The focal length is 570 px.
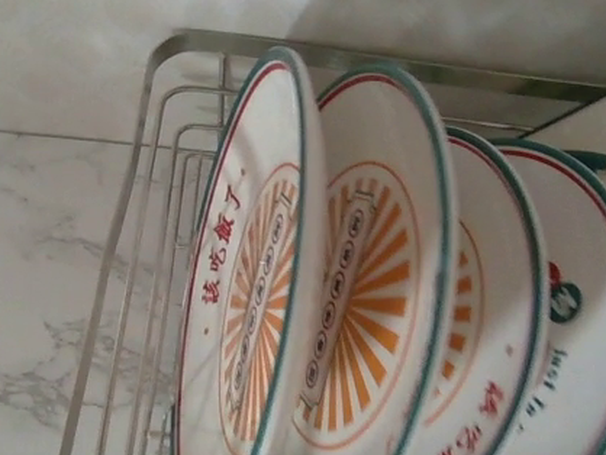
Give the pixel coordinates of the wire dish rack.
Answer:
(108, 399)

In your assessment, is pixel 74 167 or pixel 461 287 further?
pixel 74 167

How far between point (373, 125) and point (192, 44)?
11.8 cm

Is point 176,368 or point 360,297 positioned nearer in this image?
point 360,297

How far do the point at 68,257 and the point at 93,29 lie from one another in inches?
5.43

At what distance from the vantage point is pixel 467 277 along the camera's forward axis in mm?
231

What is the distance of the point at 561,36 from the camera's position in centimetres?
29.0

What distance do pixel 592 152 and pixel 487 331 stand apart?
0.10 metres

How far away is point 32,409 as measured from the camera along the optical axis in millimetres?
307

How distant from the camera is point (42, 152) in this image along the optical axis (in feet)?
1.22

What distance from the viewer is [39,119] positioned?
0.36 m

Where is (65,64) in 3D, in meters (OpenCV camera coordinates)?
(-0.132, -0.091, 0.314)

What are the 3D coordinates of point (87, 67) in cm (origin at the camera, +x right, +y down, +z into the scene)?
(-12.0, -8.9, 31.6)

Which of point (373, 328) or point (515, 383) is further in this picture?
point (373, 328)

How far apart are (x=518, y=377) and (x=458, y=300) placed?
0.05m

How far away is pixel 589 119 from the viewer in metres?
0.29

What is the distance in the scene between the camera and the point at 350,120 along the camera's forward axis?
0.814 feet

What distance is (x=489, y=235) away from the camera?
220 millimetres
